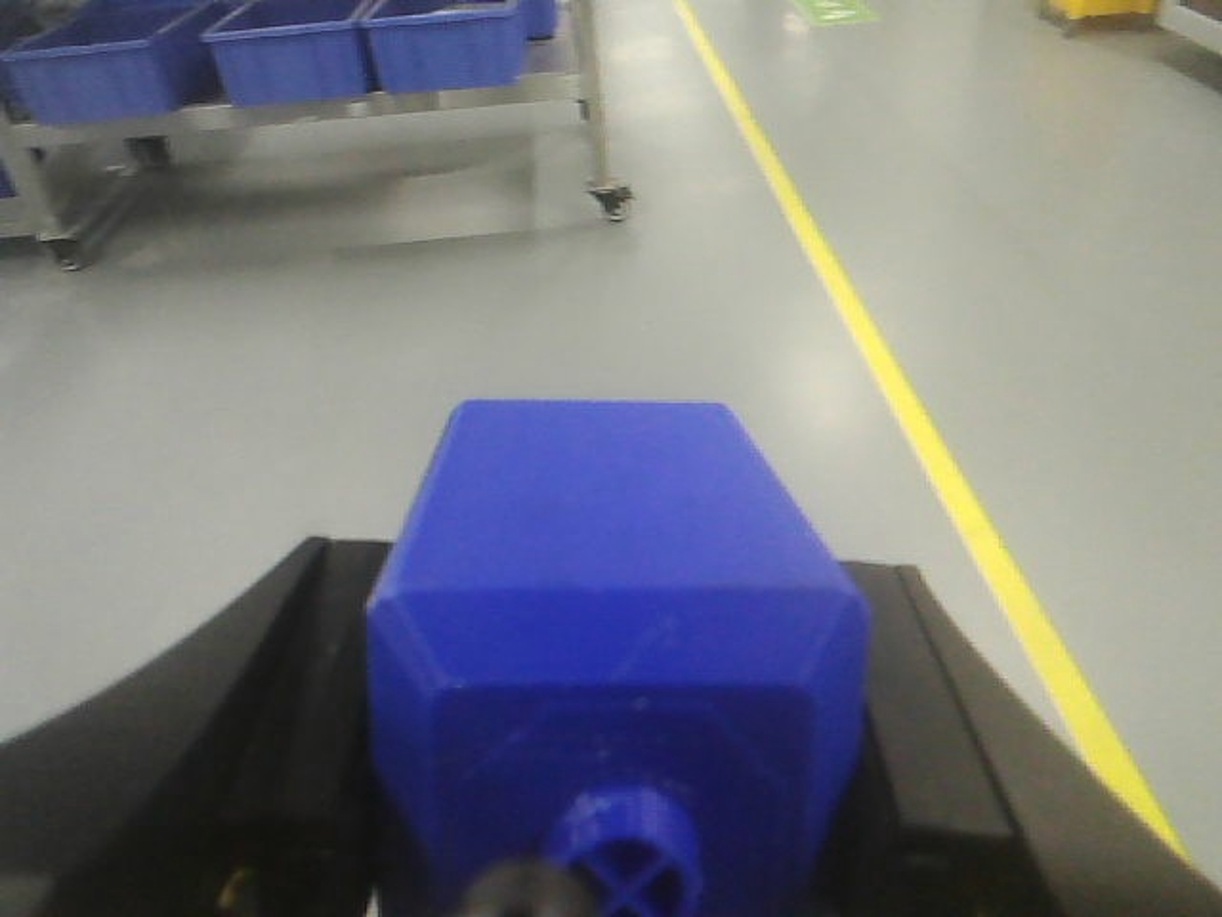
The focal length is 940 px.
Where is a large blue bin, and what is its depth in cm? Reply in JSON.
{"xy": [617, 631], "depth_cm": 8.6}
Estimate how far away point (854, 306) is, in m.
1.981
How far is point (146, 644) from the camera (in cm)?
141.2
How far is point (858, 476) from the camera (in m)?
1.574
